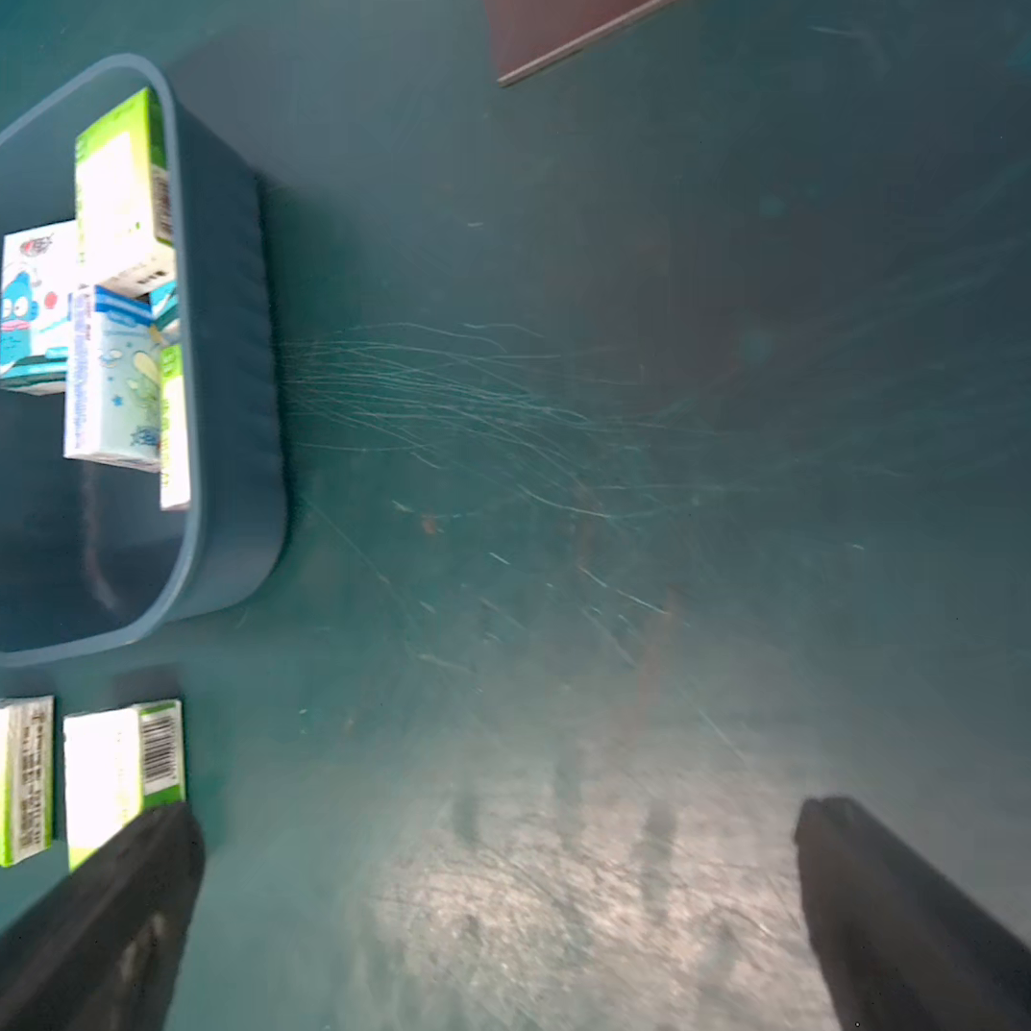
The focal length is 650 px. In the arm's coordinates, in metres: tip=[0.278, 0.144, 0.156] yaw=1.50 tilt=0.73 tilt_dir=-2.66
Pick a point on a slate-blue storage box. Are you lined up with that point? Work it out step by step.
Slate-blue storage box: pixel (223, 357)
Where the gripper would land if it went straight down: (665, 700)
Gap right in the picture ≈ -0.168 m
Gap up in the picture ≈ 0.123 m
Picture right, in the arm's axes = (cos(yaw), sin(yaw)) = (cos(1.50), sin(1.50)) = (0.071, 0.997)
Picture up, in the arm's axes = (-sin(yaw), cos(yaw)) = (-0.997, 0.071)
Move = gap right × picture right + gap up × picture up = -0.168 × (0.071, 0.997) + 0.123 × (-0.997, 0.071) = (-0.135, -0.159) m
Goal = tip + move = (0.278, 0.144) + (-0.135, -0.159) = (0.143, -0.015) m
Length of the move = √((-0.135)² + (-0.159)²) = 0.209 m
Lined up (within 0.02 m)? 0.209 ≥ 0.02, so no
